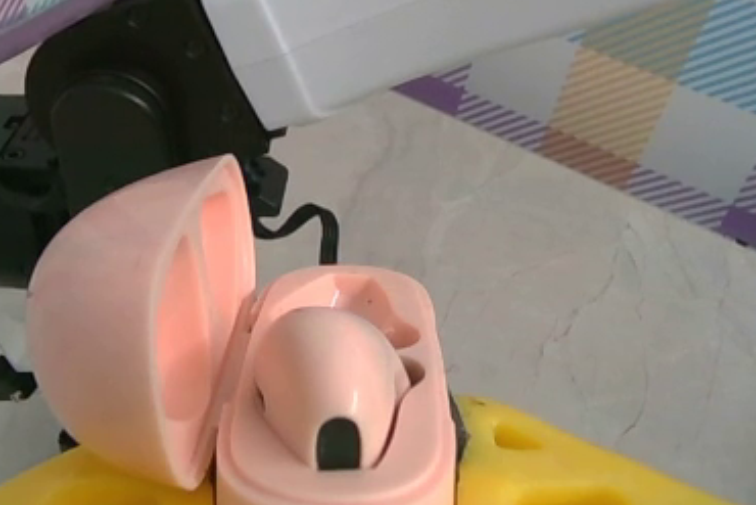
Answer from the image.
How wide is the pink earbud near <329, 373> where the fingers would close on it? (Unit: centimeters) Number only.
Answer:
1.2
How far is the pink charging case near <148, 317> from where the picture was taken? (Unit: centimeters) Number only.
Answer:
5.8
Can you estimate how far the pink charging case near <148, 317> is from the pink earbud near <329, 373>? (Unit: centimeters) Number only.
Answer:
1.5
